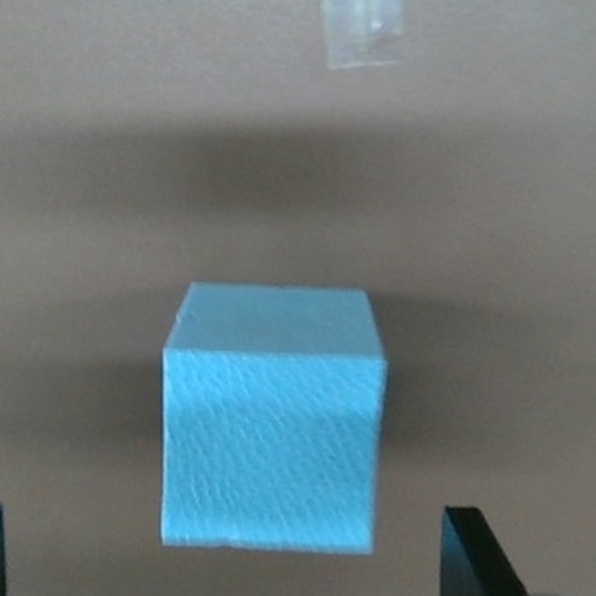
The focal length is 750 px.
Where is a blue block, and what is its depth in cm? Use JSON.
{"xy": [273, 366], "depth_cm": 21.0}
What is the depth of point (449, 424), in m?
0.280
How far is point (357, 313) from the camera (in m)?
0.246
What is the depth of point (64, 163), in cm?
25.8
